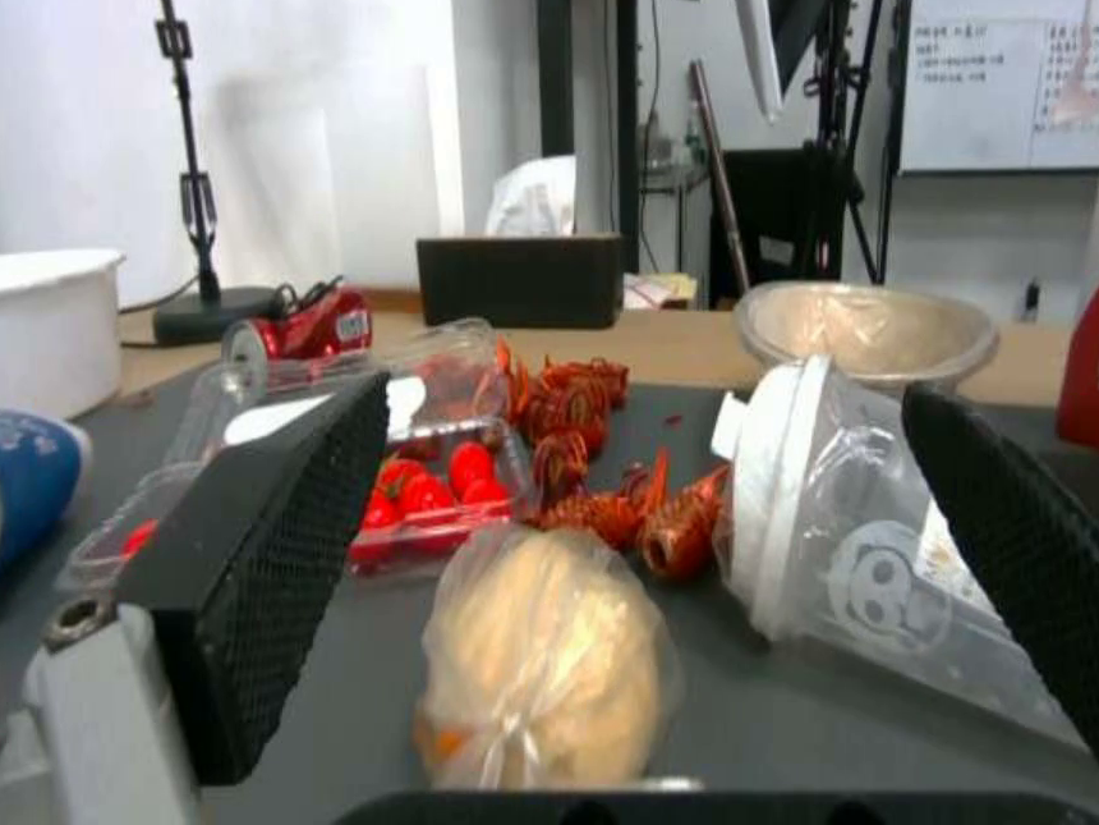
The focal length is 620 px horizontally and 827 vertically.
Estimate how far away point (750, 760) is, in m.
0.214
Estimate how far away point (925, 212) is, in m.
2.495
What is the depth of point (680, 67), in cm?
260.9
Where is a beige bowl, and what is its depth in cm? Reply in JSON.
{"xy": [890, 340], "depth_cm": 46.6}
